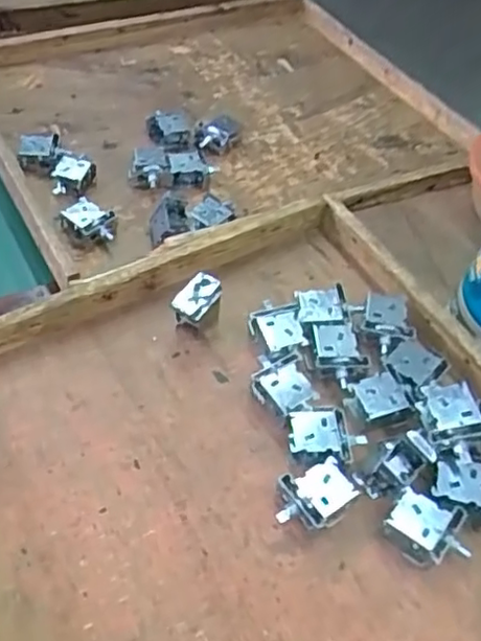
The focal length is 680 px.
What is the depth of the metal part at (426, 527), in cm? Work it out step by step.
Opposite edges: (383, 521), (463, 521)
Physical size ≈ 5.1 cm
Size in the image = 463 - 383 = 80 px
Distance = focal length × physical size / size in the image = 680 × 5.1 / 80 = 43.3 cm
